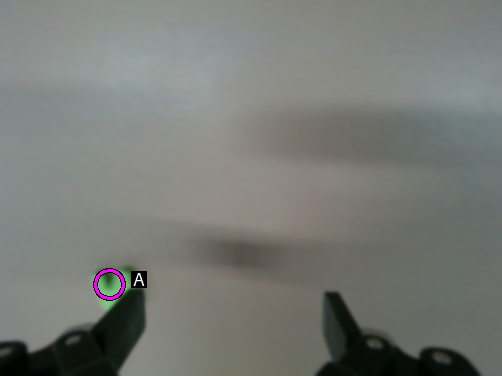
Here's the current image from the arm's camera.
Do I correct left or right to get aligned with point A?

Left

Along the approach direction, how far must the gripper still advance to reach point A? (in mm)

67 mm

